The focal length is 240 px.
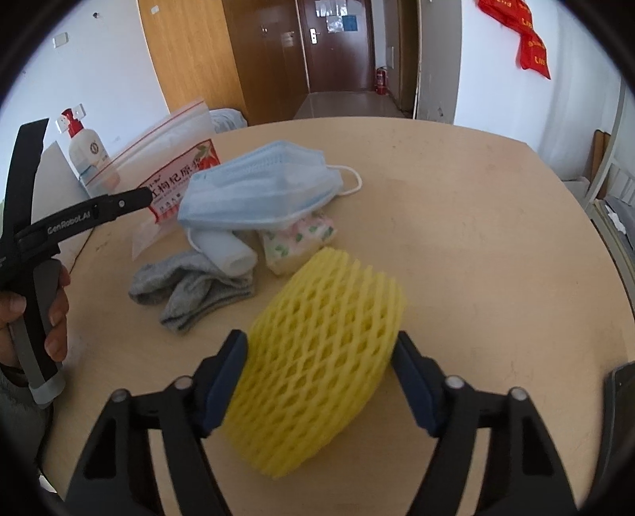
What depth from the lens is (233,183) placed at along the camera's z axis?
14.2cm

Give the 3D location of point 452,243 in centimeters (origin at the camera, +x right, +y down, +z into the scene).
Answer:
(10.4, -2.1, 16.7)

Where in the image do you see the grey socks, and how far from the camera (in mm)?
(191, 290), 134 mm

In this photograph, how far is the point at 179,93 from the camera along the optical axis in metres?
1.114

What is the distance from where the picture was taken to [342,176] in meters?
0.229

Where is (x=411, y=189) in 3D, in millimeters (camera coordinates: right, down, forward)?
(88, -76, 209)

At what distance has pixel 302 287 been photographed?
11.0 cm

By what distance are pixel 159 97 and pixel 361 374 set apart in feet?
6.273

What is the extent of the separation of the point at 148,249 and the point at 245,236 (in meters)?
0.135

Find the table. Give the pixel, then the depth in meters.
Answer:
(476,238), 0.167 meters

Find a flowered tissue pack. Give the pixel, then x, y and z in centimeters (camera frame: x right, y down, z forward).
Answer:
(298,242), at (-1.2, -1.7, 15.0)

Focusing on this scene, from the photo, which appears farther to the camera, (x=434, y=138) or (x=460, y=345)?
(x=434, y=138)

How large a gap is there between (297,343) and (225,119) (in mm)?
1507

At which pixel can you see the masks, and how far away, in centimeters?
(262, 191), 13.2 centimeters

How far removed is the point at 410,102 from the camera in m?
2.121

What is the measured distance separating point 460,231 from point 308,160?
0.433ft

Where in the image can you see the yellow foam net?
(318, 357)

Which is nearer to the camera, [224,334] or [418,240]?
[224,334]

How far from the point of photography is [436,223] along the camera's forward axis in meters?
0.181

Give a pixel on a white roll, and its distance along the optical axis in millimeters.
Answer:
(226, 250), 138 millimeters

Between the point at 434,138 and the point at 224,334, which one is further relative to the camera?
the point at 434,138

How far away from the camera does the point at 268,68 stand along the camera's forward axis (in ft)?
4.814

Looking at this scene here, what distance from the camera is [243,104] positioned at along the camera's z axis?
123.8cm
